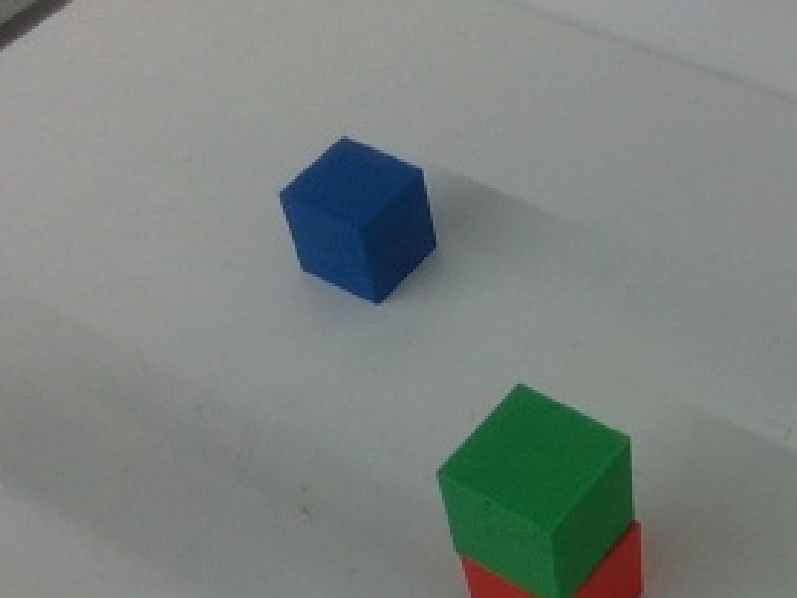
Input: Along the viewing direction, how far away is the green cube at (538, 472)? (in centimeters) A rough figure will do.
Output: 46 centimetres
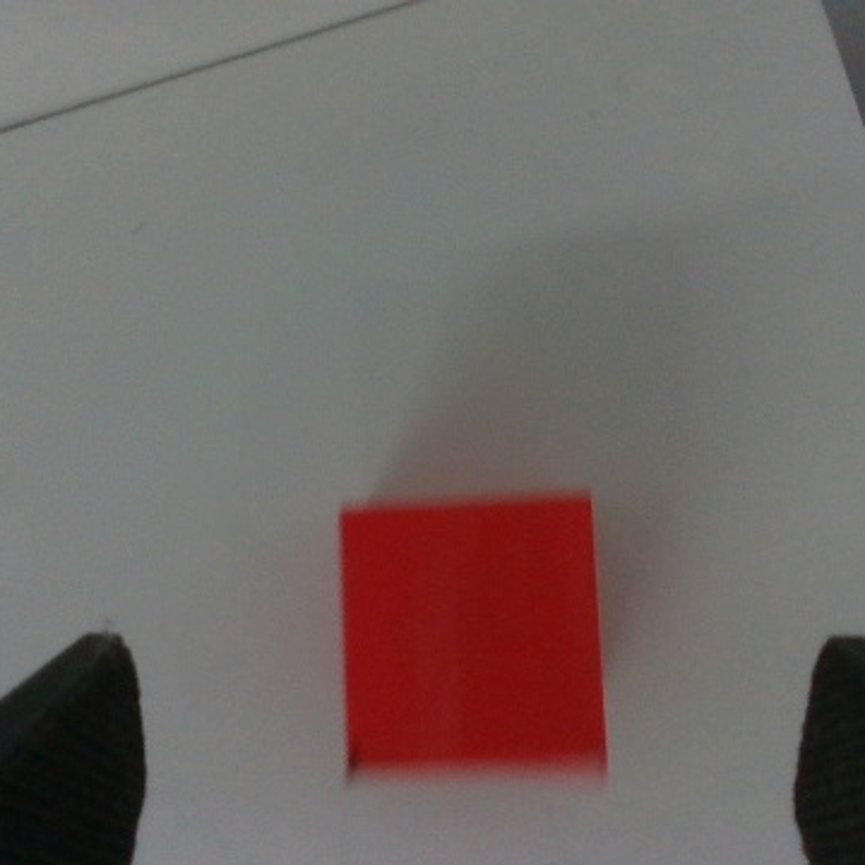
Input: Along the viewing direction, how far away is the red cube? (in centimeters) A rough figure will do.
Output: 21 centimetres
